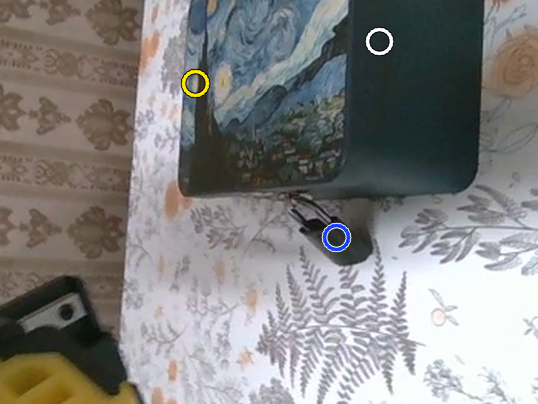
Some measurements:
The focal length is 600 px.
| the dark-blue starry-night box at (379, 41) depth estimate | 0.235 m |
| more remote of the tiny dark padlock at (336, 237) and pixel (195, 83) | Pixel (195, 83) |
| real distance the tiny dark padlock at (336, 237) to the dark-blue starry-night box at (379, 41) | 0.112 m |
